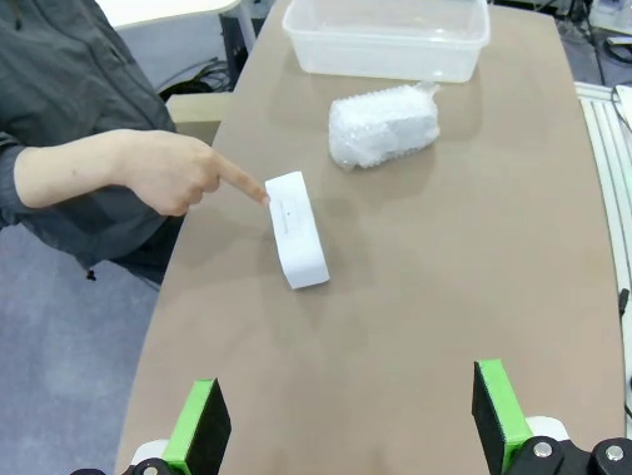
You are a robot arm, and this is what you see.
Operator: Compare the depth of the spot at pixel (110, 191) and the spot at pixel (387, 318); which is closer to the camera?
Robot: Checking the spot at pixel (110, 191) against the spot at pixel (387, 318), the one with less depth is the spot at pixel (387, 318).
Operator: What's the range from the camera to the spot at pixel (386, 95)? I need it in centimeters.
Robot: The distance between the lens and the spot at pixel (386, 95) is 60.0 centimeters.
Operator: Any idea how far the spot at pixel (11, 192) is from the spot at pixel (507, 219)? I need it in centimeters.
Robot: The direct distance between the spot at pixel (11, 192) and the spot at pixel (507, 219) works out to 61.9 centimeters.
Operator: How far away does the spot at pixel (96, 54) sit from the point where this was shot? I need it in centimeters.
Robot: Relative to the camera, the spot at pixel (96, 54) sits at a depth of 58.7 centimeters.
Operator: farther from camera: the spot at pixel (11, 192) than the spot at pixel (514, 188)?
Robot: no
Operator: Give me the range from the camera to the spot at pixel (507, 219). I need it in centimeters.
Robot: Along the camera's viewing axis, the spot at pixel (507, 219) is 57.3 centimeters out.
